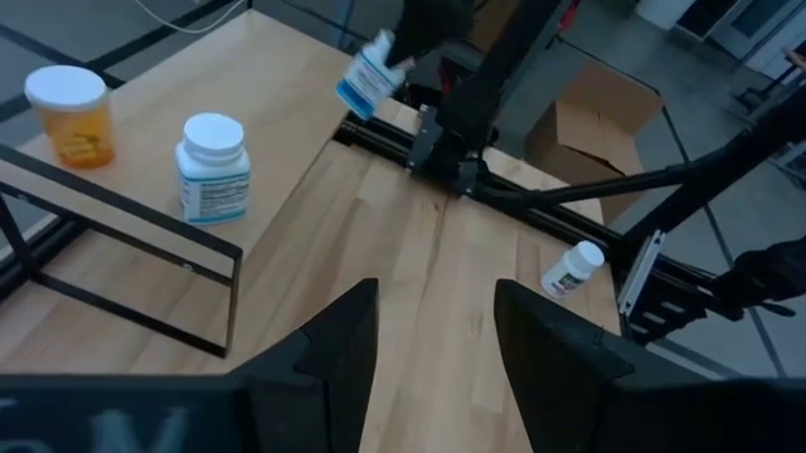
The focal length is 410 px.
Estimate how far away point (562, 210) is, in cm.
77.2
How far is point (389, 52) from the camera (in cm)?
40.4
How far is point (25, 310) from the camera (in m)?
0.377
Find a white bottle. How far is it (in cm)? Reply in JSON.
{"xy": [210, 152], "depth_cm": 28.0}
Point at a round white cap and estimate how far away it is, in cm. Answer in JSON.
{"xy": [66, 88], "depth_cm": 28.6}
